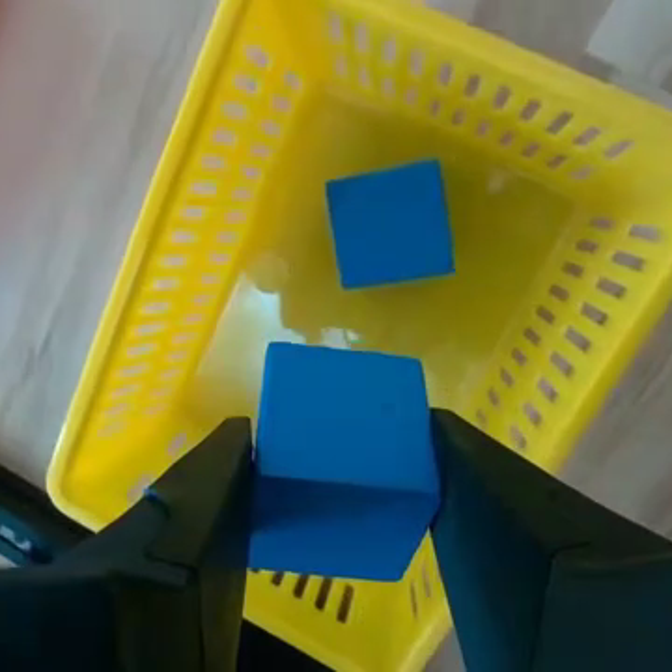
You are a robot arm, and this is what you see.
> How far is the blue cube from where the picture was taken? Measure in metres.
about 0.092 meters
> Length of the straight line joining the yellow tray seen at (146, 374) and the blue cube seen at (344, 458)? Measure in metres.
about 0.104 meters
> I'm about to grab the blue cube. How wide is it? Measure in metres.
about 0.028 meters
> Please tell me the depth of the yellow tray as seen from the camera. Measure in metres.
about 0.183 meters
